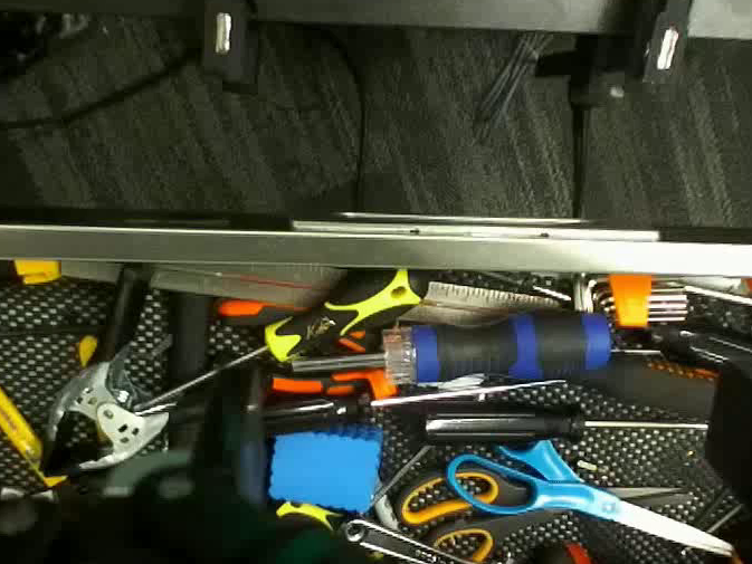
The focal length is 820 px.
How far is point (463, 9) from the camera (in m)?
0.496
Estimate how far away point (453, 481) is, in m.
0.562
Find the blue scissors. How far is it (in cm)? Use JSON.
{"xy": [557, 490], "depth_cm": 56.4}
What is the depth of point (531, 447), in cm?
56.1
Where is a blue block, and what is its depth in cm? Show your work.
Position in the image: (323, 460)
Edges: (321, 506), (329, 430)
Size in the image = √((329 − 321)² + (506 − 430)²) = 76 px
True size ≈ 5.2 cm
Depth = focal length × true size / size in the image = 820 × 5.2 / 76 = 56.1 cm
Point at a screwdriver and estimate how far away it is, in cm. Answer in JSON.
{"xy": [378, 293], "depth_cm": 49.4}
